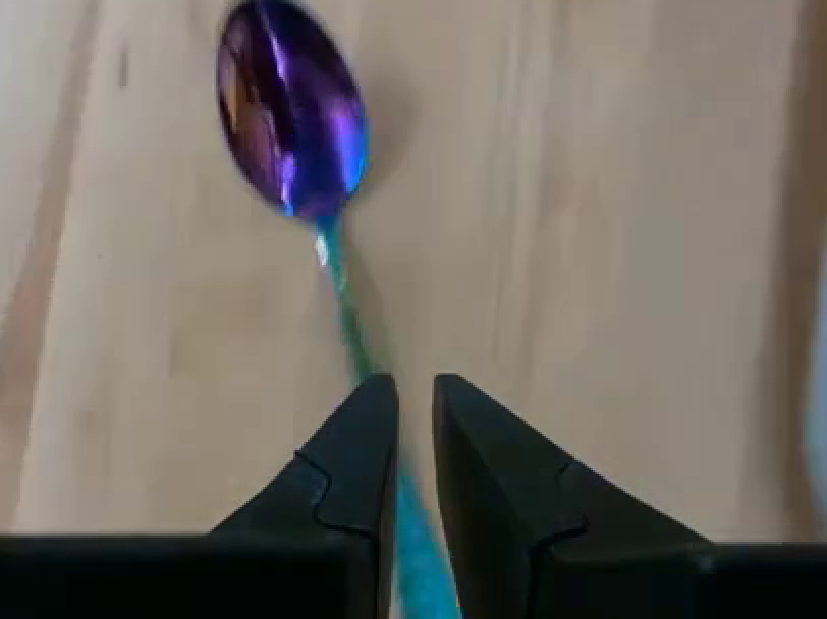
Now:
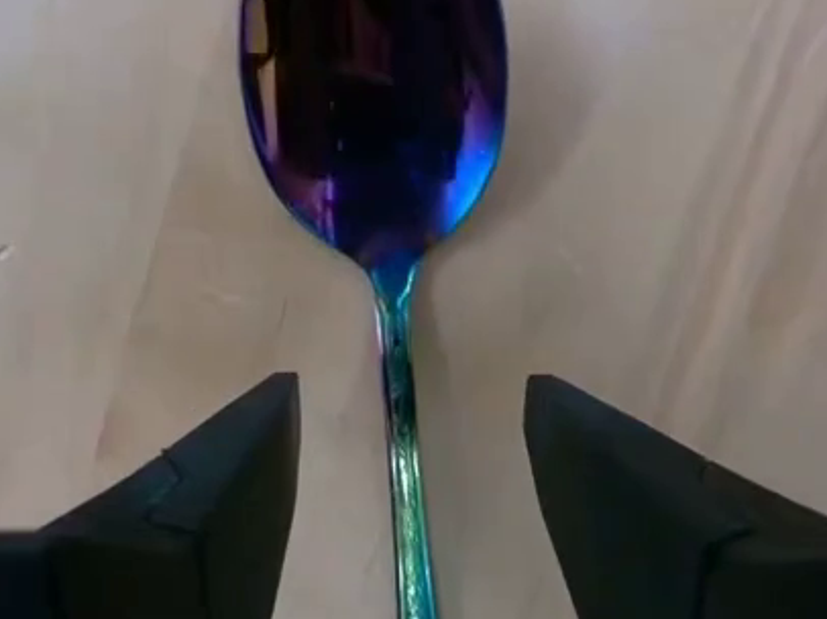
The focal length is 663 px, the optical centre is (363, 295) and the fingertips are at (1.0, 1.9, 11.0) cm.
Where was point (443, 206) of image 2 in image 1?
[343, 179]
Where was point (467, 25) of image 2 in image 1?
[333, 78]
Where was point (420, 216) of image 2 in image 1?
[334, 184]
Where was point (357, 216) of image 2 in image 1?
[296, 193]
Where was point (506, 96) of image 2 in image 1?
[364, 110]
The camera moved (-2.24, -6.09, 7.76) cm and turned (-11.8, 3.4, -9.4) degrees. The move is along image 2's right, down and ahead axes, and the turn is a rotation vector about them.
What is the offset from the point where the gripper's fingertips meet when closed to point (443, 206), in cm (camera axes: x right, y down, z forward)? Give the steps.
Same point in image 1: (343, 179)
Lens distortion: small
With the camera's turn undone = (343, 179) rotated by (11.8, -3.4, 9.4) degrees = (333, 26)
Shift in y = 26 − 206 = -180 px
Pixels from centre = 26 − 295 = -269 px
Depth = (focal length × move down − pixels from centre × move ahead) ÷ shift = (663 × (-6.09) − (-269) × 7.76) ÷ (-180) = (-4037.67 − (-2087.44)) ÷ (-180) = -1950.23 ÷ (-180) = 10.8 cm
Right of the camera = (x − centre x) × depth ÷ focal length = (443 − 363) × 10.8 ÷ 663 = 1.3 cm
Down from the camera = (y − centre y) × depth ÷ focal length = (206 − 295) × 10.8 ÷ 663 = -1.4 cm
From the fingertips = (right, down, depth) − fingertips = (1.3, -1.4, 10.8) − (1.0, 1.9, 11.0) = (0.3, -3.3, -0.2) cm
Would closing now pinch that exact spot? no
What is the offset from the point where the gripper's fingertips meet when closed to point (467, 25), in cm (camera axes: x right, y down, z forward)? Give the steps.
Same point in image 1: (333, 78)
Lens distortion: small
With the camera's turn undone = (333, 78) rotated by (11.8, -3.4, 9.4) degrees = (340, -93)
Shift in x = 340 − 467 = -127 px
Pixels from centre = 340 − 363 = -23 px
Depth = (focal length × move right − pixels from centre × move ahead) ÷ shift = (663 × (-2.24) − (-23) × 7.76) ÷ (-127) = (-1485.12 − (-178.48)) ÷ (-127) = -1306.64 ÷ (-127) = 10.3 cm
Right of the camera = (x − centre x) × depth ÷ focal length = (467 − 363) × 10.3 ÷ 663 = 1.6 cm
Down from the camera = (y − centre y) × depth ÷ focal length = (25 − 295) × 10.3 ÷ 663 = -4.2 cm
From the fingertips = (right, down, depth) − fingertips = (1.6, -4.2, 10.3) − (1.0, 1.9, 11.0) = (0.6, -6.1, -0.7) cm
Would closing now pinch that exact spot? no
